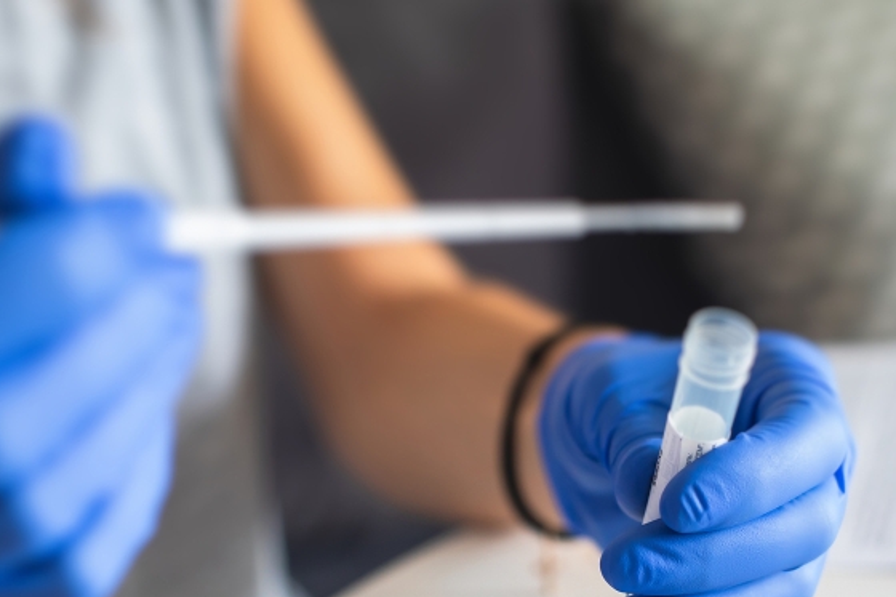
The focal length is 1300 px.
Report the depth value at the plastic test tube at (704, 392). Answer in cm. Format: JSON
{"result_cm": 29.2}
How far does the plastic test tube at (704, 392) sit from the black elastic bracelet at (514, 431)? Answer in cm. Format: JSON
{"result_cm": 12.1}
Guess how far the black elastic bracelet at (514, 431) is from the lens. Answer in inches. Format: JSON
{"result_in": 16.0}
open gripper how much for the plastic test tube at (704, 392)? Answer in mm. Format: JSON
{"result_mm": 14}
